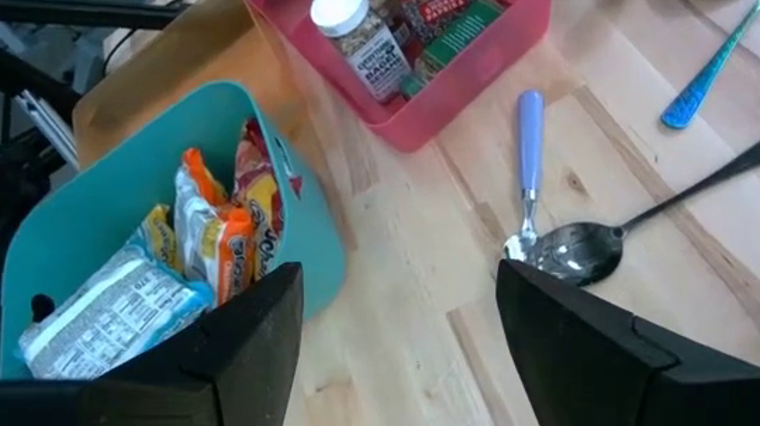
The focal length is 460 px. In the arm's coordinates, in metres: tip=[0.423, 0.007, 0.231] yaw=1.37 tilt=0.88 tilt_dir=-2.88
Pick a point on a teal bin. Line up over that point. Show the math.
Teal bin: at (76, 229)
Going straight down, the gripper lands at: (551, 361)
Offset right in the picture ≈ -0.384 m
Offset up in the picture ≈ 0.121 m
Picture right, in the arm's axes = (cos(yaw), sin(yaw)) = (cos(1.37), sin(1.37)) = (0.199, 0.980)
Picture up, in the arm's axes = (-sin(yaw), cos(yaw)) = (-0.980, 0.199)
Move = offset right * picture right + offset up * picture up = -0.384 * (0.199, 0.980) + 0.121 * (-0.980, 0.199) = (-0.195, -0.352) m
Target = tip + move = (0.423, 0.007) + (-0.195, -0.352) = (0.228, -0.345) m
Distance to move = sqrt((-0.195)^2 + (-0.352)^2) = 0.402 m
Lined up before moving (within 0.02 m)? 0.402 >= 0.02, so no
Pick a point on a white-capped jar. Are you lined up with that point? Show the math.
White-capped jar: at (351, 26)
Going straight down, the gripper lands at: (551, 361)
Offset right in the picture ≈ -0.091 m
Offset up in the picture ≈ 0.232 m
Picture right, in the arm's axes = (cos(yaw), sin(yaw)) = (cos(1.37), sin(1.37)) = (0.199, 0.980)
Picture up, in the arm's axes = (-sin(yaw), cos(yaw)) = (-0.980, 0.199)
Move = offset right * picture right + offset up * picture up = -0.091 * (0.199, 0.980) + 0.232 * (-0.980, 0.199) = (-0.245, -0.043) m
Target = tip + move = (0.423, 0.007) + (-0.245, -0.043) = (0.178, -0.036) m
Distance to move = sqrt((-0.245)^2 + (-0.043)^2) = 0.249 m
Lined up (within 0.02 m)? 0.249 >= 0.02, so no
